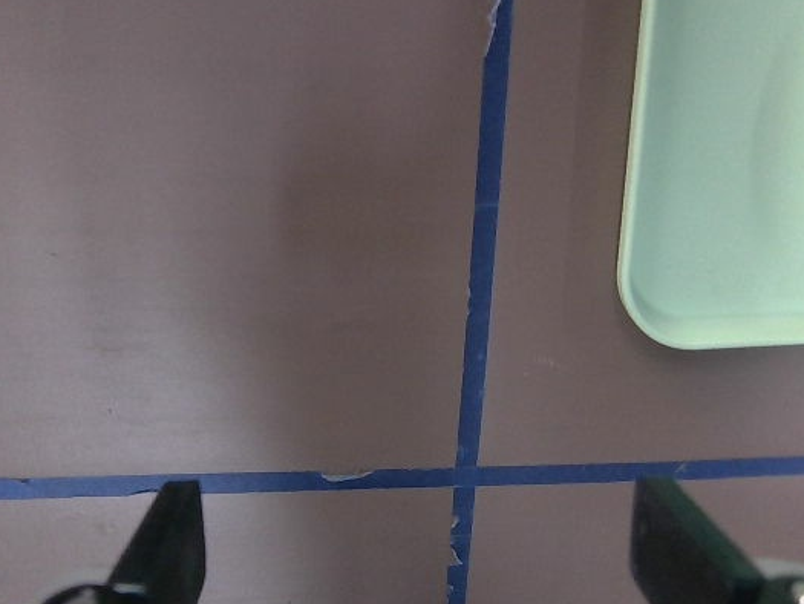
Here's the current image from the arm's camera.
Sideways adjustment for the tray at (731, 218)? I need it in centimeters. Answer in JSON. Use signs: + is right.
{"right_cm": 13.5}
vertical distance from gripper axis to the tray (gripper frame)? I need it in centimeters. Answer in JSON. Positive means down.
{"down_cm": -5.2}
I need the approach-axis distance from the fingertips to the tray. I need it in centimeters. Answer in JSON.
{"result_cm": 14.9}
